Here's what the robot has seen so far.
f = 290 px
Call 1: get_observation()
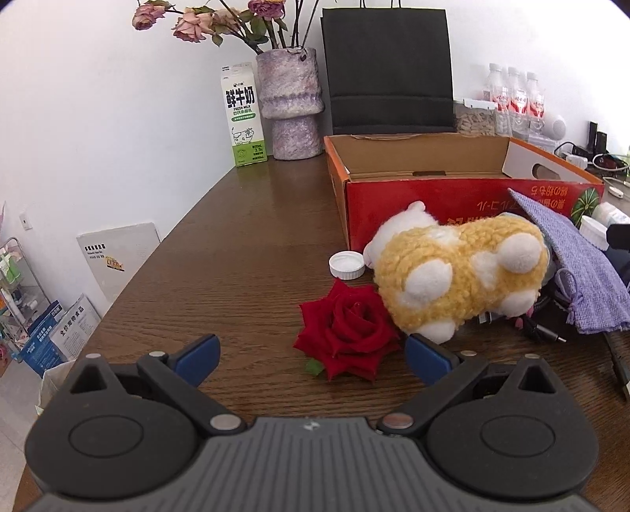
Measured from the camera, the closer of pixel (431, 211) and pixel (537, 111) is pixel (431, 211).
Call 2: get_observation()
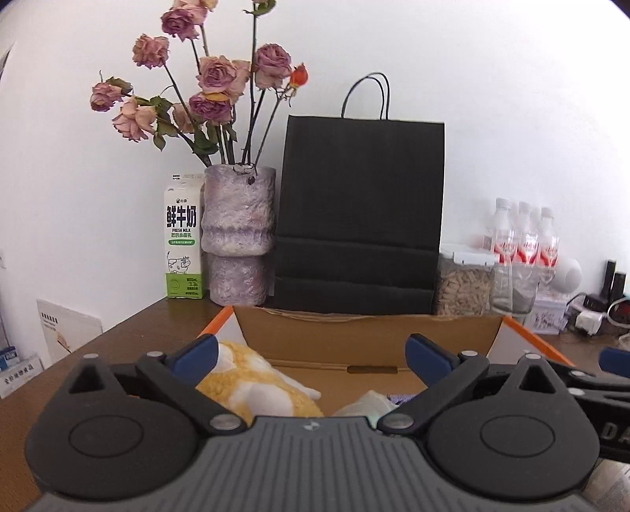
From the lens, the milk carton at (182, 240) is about 495mm away.
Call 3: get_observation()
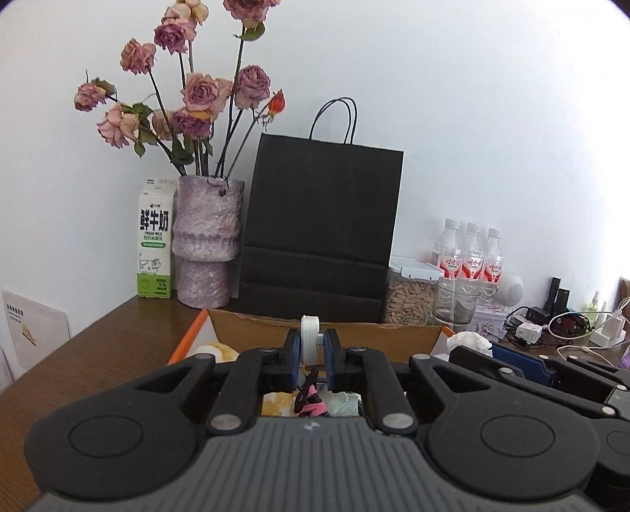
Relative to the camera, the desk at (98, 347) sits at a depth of 317mm.
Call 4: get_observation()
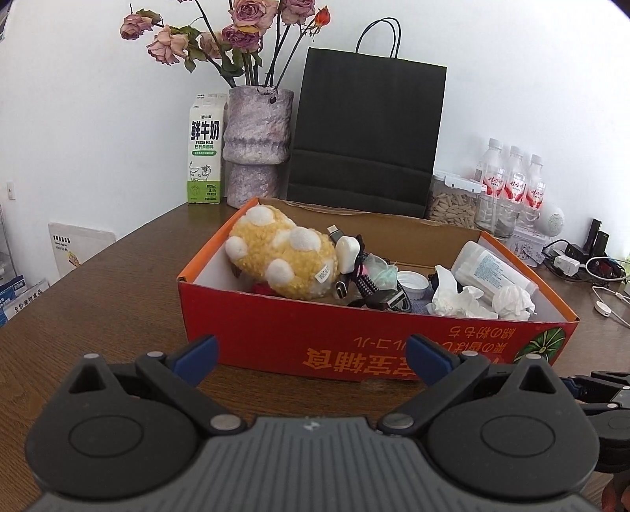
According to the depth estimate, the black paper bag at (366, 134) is 468mm from the camera.
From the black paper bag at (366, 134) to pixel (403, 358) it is 403mm.
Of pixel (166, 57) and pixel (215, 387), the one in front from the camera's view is pixel (215, 387).
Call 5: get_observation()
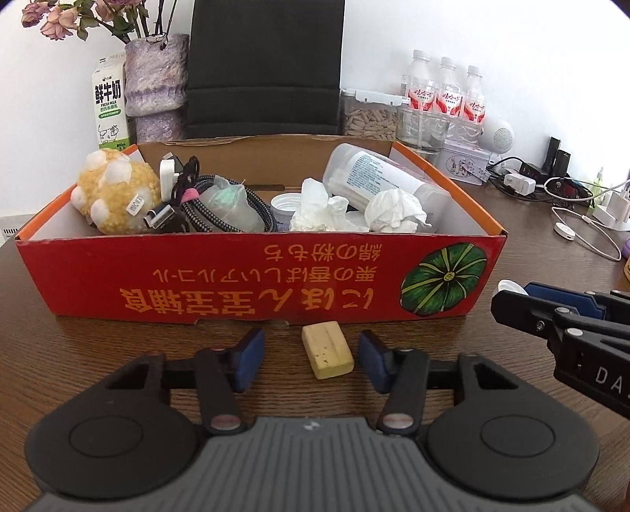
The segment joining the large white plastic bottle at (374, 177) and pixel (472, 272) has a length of 91mm.
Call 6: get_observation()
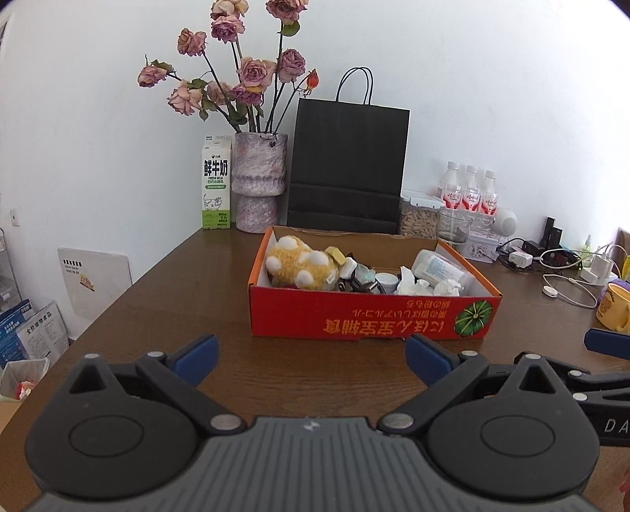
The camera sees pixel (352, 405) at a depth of 258mm.
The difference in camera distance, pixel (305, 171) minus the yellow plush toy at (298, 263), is 273mm.
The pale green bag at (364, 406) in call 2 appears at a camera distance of 171mm.
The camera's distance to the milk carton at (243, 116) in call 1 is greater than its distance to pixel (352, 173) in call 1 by 112mm.
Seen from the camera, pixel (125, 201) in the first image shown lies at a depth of 778mm.
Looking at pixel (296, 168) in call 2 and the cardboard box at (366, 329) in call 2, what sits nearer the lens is the cardboard box at (366, 329) in call 2.
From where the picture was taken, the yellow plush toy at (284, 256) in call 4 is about 207mm away.
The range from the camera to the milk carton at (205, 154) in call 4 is 532mm.
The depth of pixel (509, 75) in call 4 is 442mm.
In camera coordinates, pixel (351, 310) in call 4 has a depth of 170mm.
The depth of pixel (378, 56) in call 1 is 458mm.
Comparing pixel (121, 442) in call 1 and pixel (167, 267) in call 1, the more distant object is pixel (167, 267) in call 1.
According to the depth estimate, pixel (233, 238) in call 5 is 134mm from the camera.
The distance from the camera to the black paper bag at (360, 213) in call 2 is 434mm.
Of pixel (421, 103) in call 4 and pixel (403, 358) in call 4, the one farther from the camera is pixel (421, 103) in call 4.
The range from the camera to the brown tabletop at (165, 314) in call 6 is 364mm.
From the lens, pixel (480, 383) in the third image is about 71mm away.
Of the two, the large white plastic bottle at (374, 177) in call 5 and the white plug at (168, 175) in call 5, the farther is the large white plastic bottle.
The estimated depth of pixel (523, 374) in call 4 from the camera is 70mm.
